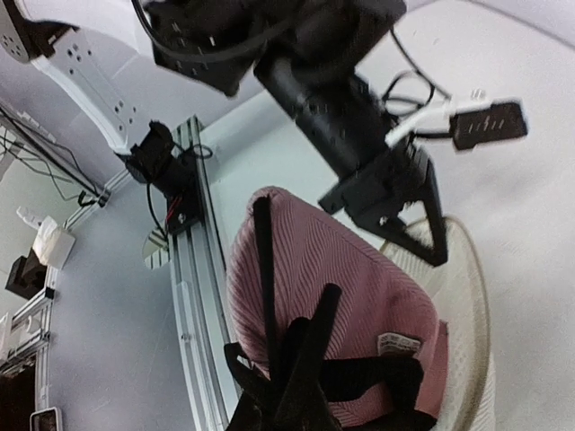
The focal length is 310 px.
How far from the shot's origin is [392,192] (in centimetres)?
19.2

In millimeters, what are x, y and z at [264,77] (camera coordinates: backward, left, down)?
(-201, 12, -97)

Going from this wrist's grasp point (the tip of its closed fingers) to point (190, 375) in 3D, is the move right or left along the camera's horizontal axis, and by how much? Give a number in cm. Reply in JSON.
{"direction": "left", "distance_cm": 11.5}

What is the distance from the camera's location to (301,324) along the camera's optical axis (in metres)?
0.093

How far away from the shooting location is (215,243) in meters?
0.444

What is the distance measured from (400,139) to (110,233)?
621 mm

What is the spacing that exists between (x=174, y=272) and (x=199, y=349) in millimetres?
136

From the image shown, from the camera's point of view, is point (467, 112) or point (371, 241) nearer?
point (467, 112)

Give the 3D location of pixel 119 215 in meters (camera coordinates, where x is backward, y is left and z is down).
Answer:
(-0.619, 0.356, -0.001)

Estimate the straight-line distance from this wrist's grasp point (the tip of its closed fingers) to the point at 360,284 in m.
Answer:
0.047

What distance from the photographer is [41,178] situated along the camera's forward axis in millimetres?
611

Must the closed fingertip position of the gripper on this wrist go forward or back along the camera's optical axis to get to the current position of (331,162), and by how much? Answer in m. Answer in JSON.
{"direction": "forward", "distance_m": 0.116}

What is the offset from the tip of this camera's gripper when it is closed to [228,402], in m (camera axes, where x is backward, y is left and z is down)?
(-0.209, 0.060, 0.160)

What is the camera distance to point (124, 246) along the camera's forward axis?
21.66 inches

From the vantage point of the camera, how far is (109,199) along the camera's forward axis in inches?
27.06

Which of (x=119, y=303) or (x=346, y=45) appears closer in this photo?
(x=346, y=45)

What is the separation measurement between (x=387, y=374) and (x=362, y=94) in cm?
17.1

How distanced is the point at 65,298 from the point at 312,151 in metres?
0.624

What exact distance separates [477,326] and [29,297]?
1502mm

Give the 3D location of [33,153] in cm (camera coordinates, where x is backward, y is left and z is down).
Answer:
(-53.2, 55.8, -14.1)

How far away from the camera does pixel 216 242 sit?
1.474 ft

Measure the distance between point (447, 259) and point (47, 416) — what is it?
27.99 inches

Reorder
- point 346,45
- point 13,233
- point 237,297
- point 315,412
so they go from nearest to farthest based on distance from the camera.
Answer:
point 315,412 < point 237,297 < point 346,45 < point 13,233

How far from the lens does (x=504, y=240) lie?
0.265 m

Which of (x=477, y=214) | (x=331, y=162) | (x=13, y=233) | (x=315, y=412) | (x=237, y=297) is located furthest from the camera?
(x=13, y=233)

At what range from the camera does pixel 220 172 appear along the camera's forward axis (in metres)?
0.540

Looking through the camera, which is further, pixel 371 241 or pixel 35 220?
pixel 35 220
